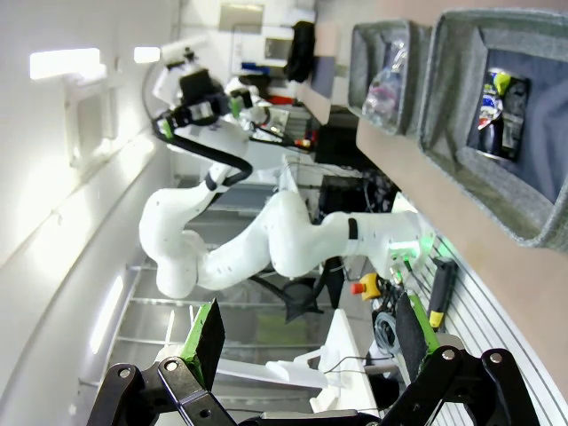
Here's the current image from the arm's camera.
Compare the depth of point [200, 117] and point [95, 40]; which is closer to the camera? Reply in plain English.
Point [200, 117] is the nearer one.
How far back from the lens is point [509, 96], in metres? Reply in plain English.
0.30 m.
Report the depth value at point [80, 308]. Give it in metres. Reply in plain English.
2.43 m, roughly.
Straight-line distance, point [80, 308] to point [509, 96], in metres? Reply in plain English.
Estimated: 3.10 m.
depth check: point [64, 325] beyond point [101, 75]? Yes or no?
no
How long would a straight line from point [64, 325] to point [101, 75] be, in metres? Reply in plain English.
The distance is about 2.28 m.
